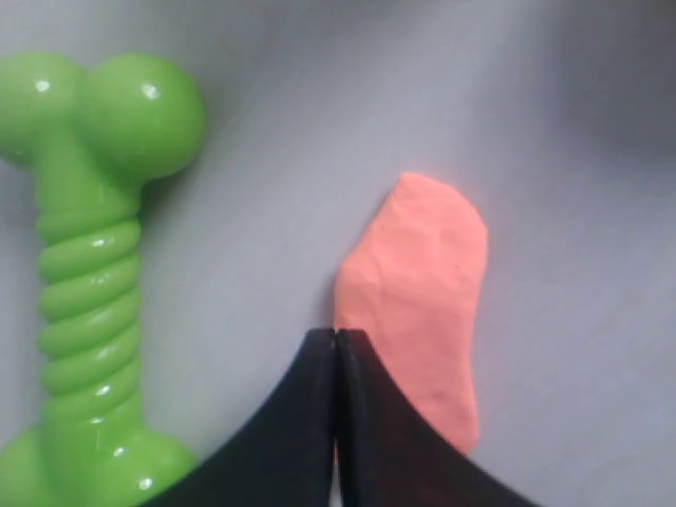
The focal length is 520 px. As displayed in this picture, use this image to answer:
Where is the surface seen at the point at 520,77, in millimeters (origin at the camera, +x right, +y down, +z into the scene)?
(46, -38, 132)

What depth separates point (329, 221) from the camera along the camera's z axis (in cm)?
14.4

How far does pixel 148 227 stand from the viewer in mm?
154

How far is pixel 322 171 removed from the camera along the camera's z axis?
14.3cm

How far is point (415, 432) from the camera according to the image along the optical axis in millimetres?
76

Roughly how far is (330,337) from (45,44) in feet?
0.407

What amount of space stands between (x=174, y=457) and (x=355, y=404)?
8.1 centimetres

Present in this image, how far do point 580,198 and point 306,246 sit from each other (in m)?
0.072

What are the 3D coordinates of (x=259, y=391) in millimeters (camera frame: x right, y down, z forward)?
(-22, 47, 153)

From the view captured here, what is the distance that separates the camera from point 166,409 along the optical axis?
0.522ft

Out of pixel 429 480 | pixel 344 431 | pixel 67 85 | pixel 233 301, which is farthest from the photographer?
pixel 233 301

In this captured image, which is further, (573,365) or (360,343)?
(573,365)

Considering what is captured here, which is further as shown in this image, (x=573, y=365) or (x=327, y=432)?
(x=573, y=365)

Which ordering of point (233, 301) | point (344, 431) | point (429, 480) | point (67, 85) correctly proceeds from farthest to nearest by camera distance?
1. point (233, 301)
2. point (67, 85)
3. point (344, 431)
4. point (429, 480)

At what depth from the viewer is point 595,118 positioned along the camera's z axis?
129mm

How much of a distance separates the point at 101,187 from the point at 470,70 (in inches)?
3.80

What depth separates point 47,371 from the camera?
5.31 inches

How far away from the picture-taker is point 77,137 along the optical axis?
124mm

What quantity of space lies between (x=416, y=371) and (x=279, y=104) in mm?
80

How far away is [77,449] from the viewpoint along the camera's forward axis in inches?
5.26

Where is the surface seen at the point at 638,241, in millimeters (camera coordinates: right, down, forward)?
(75, 3, 130)

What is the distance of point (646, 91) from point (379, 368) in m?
0.094
